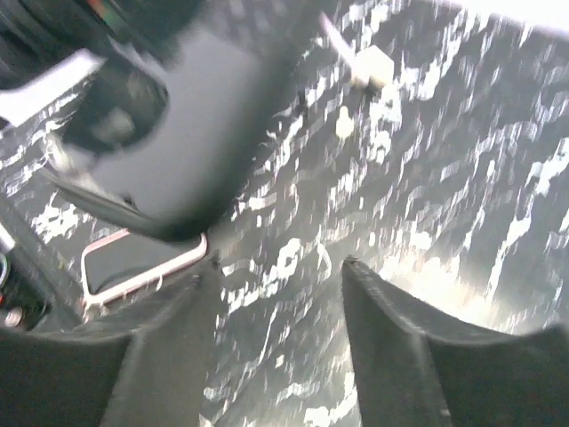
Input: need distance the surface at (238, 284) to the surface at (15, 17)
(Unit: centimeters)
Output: 29.9 cm
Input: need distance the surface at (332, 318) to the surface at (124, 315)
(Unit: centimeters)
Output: 30.1 cm
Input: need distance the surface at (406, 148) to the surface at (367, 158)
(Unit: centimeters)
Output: 5.2 cm
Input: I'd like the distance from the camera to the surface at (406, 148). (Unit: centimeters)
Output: 44.6 cm
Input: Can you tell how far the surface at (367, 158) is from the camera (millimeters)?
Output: 447 mm
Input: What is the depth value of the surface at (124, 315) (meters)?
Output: 0.083 m
